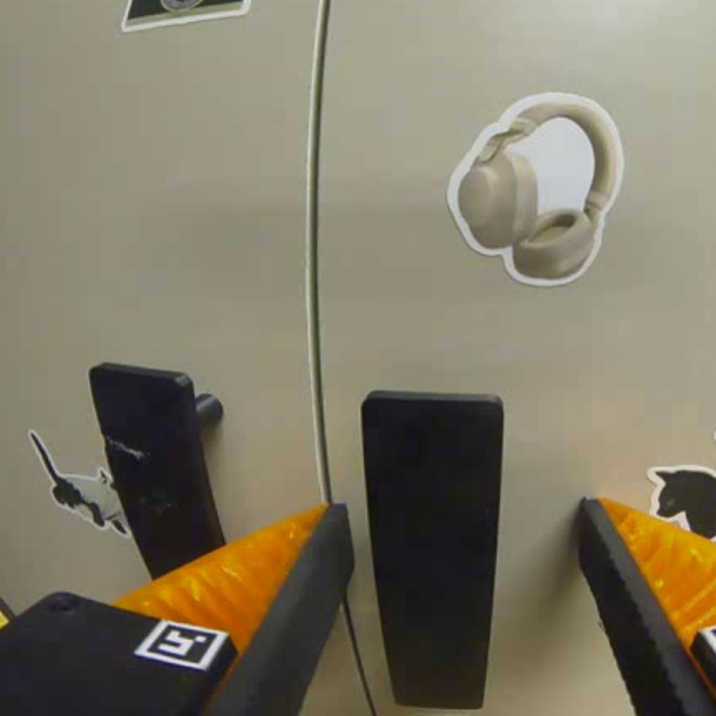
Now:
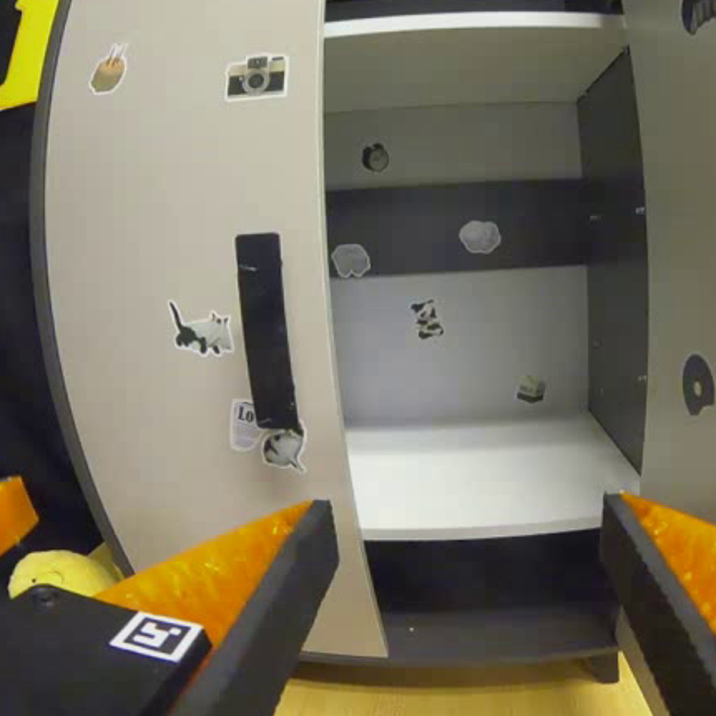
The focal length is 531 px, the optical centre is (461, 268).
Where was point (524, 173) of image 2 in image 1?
hidden
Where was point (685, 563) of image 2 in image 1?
on the gripper
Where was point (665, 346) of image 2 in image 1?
out of view
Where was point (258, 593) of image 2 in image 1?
on the gripper
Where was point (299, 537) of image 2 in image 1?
on the gripper
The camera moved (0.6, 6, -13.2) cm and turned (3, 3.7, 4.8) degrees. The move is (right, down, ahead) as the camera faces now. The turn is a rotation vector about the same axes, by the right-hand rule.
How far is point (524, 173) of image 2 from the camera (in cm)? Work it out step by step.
Same point in image 1: hidden, so can't triangulate
Depth ≈ 64.6 cm
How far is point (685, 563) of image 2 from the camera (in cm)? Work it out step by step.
Same point in image 1: it moves with the camera, so can't triangulate
Depth ≈ 9.8 cm
